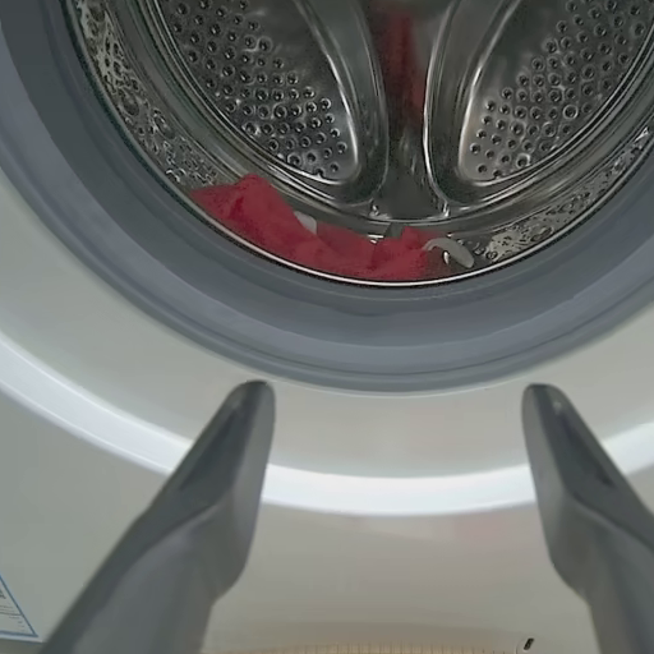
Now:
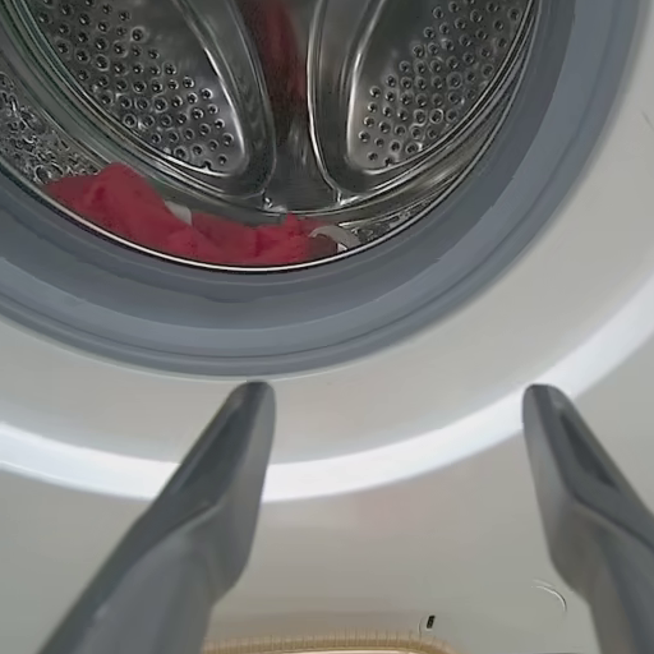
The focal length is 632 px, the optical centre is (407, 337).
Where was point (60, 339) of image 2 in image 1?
[209, 346]
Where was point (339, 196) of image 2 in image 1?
[445, 206]
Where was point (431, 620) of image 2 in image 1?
[528, 642]
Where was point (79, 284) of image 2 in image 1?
[234, 295]
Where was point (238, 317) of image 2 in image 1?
[379, 334]
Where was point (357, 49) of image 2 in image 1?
[477, 62]
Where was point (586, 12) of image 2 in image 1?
out of view
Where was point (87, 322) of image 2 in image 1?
[236, 332]
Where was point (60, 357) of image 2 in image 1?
[206, 362]
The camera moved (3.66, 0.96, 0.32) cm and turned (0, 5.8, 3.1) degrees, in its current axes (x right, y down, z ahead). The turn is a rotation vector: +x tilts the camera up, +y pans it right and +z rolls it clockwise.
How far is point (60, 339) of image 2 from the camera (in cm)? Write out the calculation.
In image 1: (209, 346)
Lens distortion: small
Corrected for the turn = (209, 346) rotated by (0, -5.8, -3.1) degrees = (137, 359)
Shift in x = 137 − 60 = 77 px
Pixels from centre = 137 − 407 = -270 px
Depth = (focal length × move right − pixels from centre × move ahead) ÷ shift = (632 × 3.66 − (-270) × 0.32) ÷ 77 = (2313.12 − (-86.4)) ÷ 77 = 2399.52 ÷ 77 = 31.2 cm
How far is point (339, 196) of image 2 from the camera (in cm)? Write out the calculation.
In image 1: (445, 206)
Lens distortion: small
Corrected for the turn = (445, 206) rotated by (0, -5.8, -3.1) degrees = (374, 206)
Shift in x = 374 − 339 = 35 px
Pixels from centre = 374 − 407 = -33 px
Depth = (focal length × move right − pixels from centre × move ahead) ÷ shift = (632 × 3.66 − (-33) × 0.32) ÷ 35 = (2313.12 − (-10.56)) ÷ 35 = 2323.68 ÷ 35 = 66.4 cm
